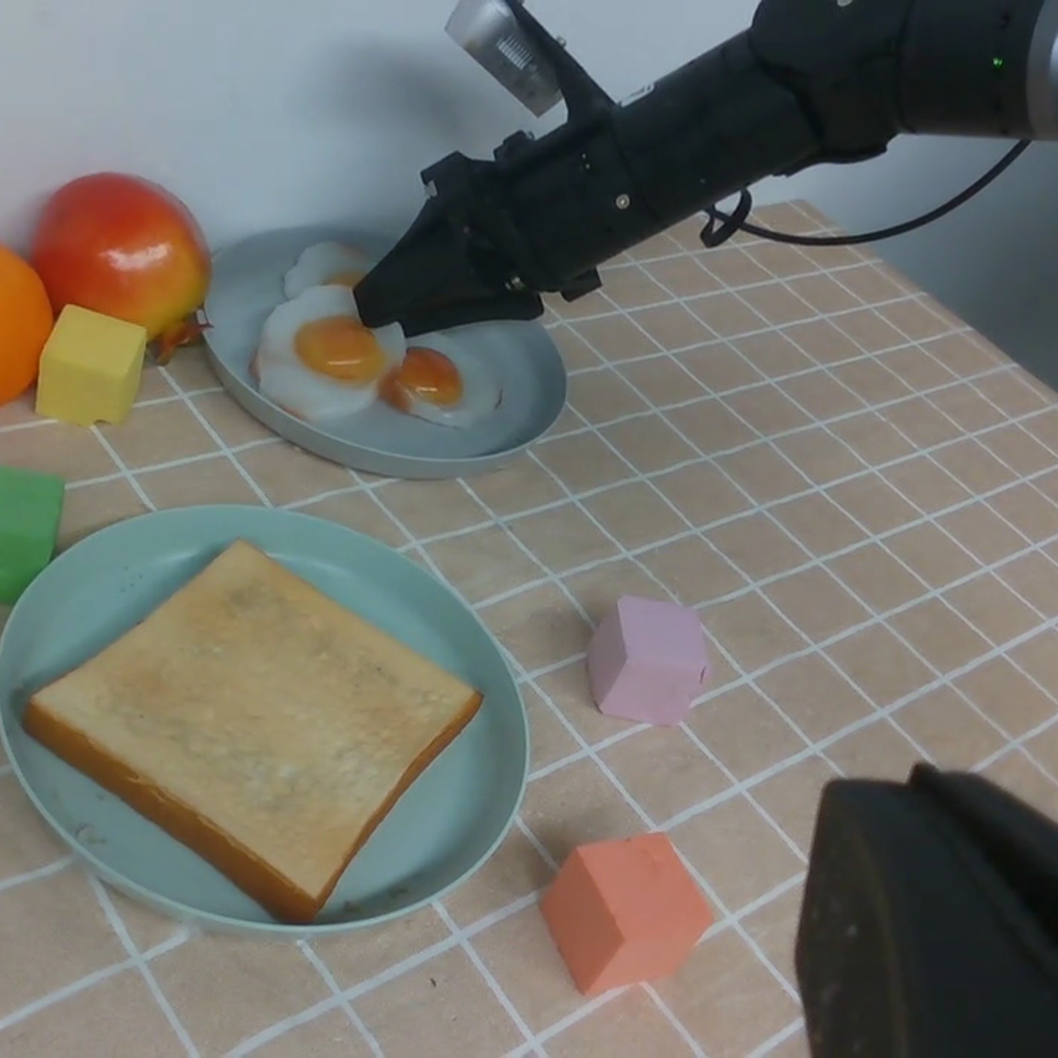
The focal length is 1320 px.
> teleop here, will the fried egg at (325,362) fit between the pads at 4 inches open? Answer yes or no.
Yes
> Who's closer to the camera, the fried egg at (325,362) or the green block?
The green block
